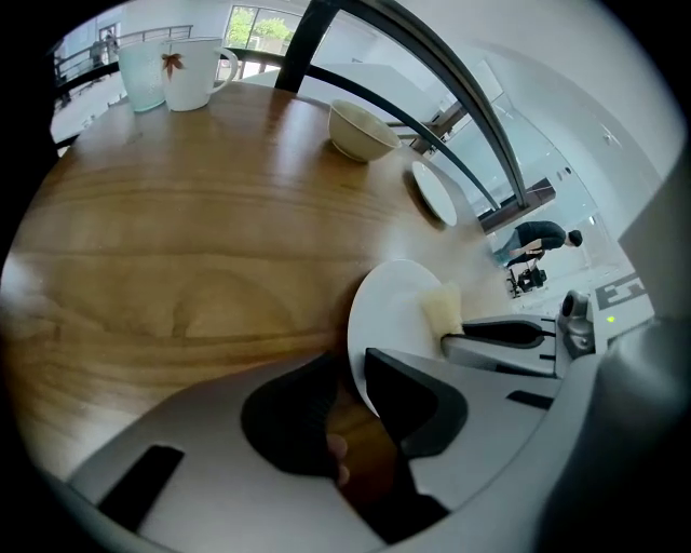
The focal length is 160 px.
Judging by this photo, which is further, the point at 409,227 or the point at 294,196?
the point at 409,227

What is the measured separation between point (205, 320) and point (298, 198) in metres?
0.12

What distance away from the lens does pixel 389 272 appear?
0.447 feet

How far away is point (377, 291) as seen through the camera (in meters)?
0.13

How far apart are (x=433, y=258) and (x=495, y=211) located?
49.81 inches

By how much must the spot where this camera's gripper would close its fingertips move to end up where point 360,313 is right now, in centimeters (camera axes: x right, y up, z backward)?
(0.1, 2.5, -0.9)

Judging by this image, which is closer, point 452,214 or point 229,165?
point 229,165

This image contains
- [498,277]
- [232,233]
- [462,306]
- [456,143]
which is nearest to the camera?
[232,233]

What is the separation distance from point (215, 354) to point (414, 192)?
0.33 m

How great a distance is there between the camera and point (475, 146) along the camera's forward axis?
90.00 inches

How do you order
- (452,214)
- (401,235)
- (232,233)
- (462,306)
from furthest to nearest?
(452,214), (462,306), (401,235), (232,233)

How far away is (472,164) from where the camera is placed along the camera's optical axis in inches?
97.00

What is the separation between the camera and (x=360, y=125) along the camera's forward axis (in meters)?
0.20

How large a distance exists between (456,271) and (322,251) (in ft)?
0.74

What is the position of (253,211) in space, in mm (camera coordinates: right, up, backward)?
(-73, 50, -110)

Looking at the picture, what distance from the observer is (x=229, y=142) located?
116 mm

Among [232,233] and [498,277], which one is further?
[498,277]

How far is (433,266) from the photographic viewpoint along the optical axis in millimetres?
205

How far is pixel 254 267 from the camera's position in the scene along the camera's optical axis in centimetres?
9.9

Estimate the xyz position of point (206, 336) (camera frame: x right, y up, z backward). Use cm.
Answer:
(-8.0, -3.5, -7.2)

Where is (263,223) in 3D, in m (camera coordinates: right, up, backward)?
(-0.064, 0.040, -0.112)

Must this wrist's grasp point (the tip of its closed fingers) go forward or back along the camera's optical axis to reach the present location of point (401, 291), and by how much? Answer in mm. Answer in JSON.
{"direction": "forward", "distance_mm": 30}

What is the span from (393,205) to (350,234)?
99mm

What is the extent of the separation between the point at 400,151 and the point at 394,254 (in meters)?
0.30

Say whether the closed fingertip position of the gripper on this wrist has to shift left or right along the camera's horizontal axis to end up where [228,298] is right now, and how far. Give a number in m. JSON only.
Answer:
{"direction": "left", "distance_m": 0.081}

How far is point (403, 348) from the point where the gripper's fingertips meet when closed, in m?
0.04

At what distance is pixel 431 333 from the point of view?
5.68 inches
